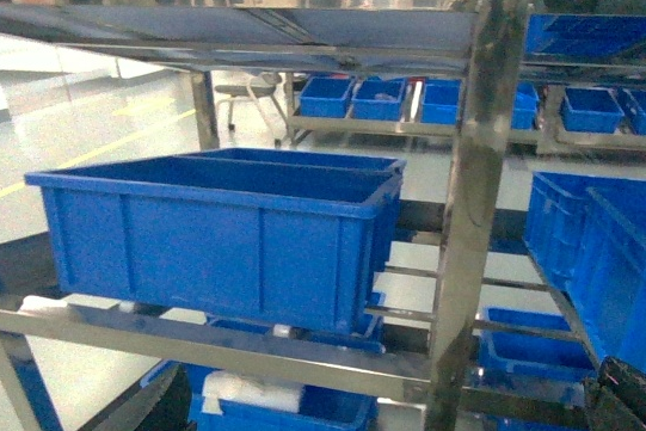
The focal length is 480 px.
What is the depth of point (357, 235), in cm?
56.1
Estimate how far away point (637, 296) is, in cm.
48.6
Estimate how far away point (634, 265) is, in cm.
50.7
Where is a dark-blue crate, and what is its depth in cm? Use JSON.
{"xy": [195, 233], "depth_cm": 60.3}
